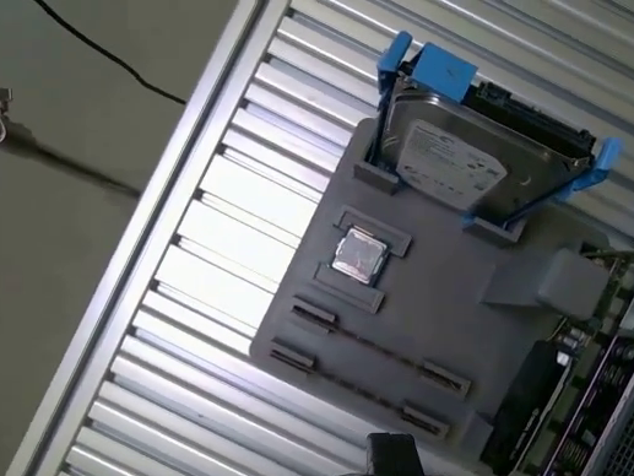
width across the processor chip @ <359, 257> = 4 cm
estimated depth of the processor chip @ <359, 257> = 36 cm
